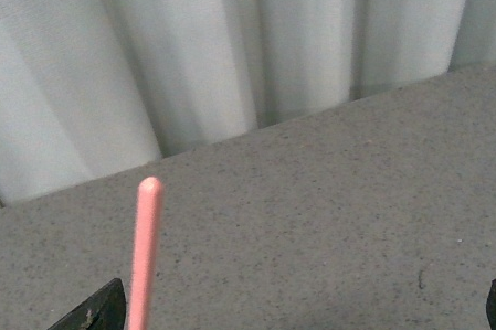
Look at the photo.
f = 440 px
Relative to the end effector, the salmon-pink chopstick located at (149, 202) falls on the left.
